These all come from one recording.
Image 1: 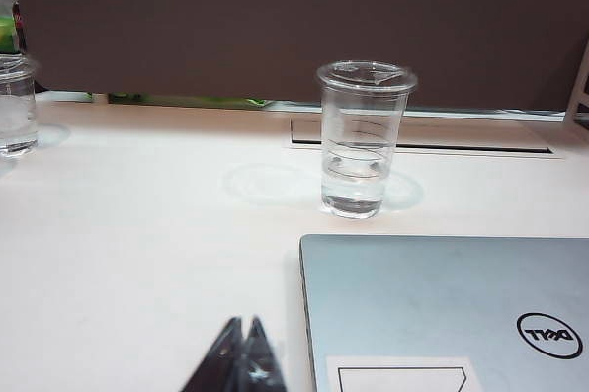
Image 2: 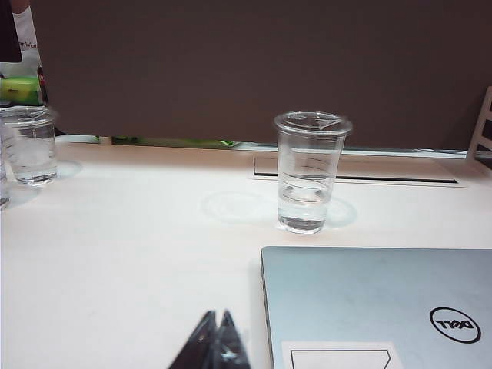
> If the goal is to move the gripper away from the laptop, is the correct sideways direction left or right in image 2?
left
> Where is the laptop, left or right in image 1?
right
